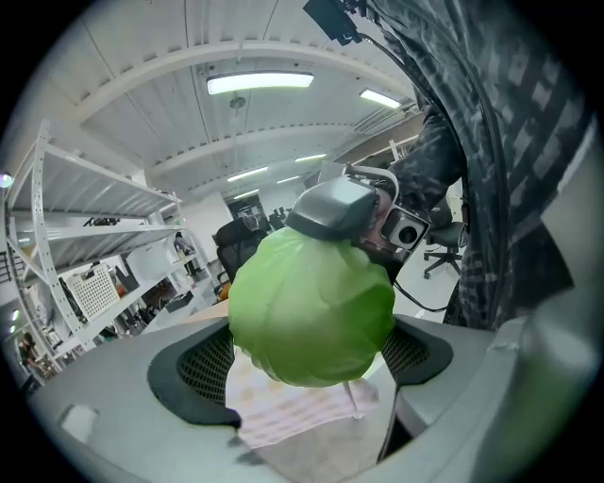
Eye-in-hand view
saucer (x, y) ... No saucer visible
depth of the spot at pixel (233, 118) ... 1.52 m
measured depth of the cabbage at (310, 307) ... 0.06 m
